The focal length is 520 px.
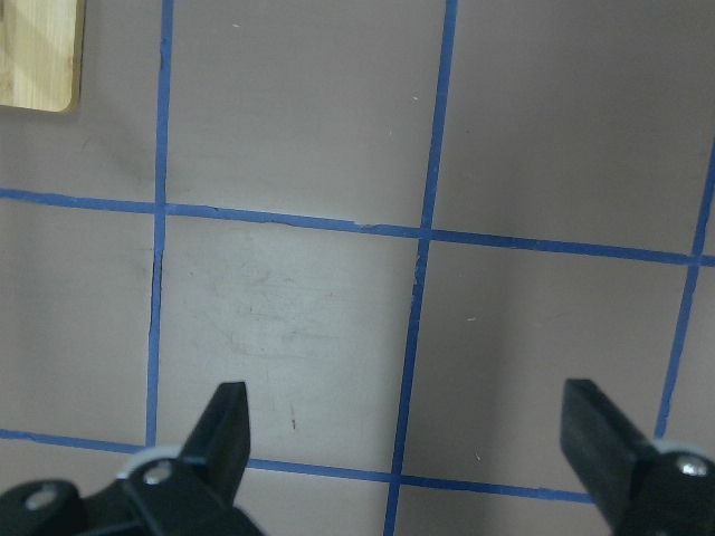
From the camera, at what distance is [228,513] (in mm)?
81

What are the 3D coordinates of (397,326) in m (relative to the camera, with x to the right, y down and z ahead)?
(0.028, 0.055, 0.479)

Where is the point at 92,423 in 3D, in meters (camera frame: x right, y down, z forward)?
(-0.266, 0.153, 0.506)

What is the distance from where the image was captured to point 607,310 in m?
0.470

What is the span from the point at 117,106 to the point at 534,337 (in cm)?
42.5

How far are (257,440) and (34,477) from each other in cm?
23.1

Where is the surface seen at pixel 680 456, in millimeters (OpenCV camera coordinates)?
(61, 37, 102)

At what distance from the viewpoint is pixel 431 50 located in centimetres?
44.1

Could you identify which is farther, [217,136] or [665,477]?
[217,136]

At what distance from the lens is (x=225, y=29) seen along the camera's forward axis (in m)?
0.445

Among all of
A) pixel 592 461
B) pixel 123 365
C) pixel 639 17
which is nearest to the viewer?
pixel 592 461

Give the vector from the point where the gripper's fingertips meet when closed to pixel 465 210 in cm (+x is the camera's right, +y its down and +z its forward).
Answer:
(7.6, -8.8, 30.1)

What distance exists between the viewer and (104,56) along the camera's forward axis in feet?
1.482

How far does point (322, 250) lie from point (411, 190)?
96 millimetres

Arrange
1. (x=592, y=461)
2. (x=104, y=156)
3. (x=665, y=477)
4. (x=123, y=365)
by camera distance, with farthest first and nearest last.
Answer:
(x=123, y=365) > (x=104, y=156) > (x=592, y=461) > (x=665, y=477)

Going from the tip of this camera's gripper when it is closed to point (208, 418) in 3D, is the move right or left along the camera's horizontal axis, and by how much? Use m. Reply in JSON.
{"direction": "left", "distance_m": 0.049}

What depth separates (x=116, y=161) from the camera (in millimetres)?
465

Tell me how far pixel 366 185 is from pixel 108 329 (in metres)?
0.277

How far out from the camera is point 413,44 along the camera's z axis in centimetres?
44.1

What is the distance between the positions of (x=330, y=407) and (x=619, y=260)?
0.295 metres

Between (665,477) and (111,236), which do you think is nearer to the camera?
(665,477)

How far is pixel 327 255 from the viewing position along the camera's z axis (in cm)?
47.1

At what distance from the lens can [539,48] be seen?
1.436ft

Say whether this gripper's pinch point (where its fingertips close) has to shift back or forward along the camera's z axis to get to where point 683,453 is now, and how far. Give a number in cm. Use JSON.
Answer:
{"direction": "back", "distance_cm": 5.8}

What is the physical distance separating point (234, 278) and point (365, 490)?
24.1cm

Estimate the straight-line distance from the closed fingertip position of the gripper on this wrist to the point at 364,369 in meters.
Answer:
0.333
